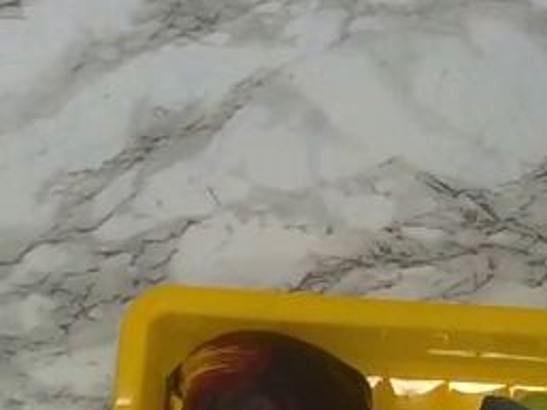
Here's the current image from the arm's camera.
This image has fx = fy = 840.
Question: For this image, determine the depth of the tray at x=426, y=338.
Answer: about 32.3 centimetres

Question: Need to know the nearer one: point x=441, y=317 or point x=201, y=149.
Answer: point x=441, y=317

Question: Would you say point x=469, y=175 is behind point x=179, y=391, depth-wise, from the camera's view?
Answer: yes

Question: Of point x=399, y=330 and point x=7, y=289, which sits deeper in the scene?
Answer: point x=7, y=289

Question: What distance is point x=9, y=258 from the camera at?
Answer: about 39.5 centimetres

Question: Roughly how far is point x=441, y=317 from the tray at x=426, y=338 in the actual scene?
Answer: about 1.7 centimetres

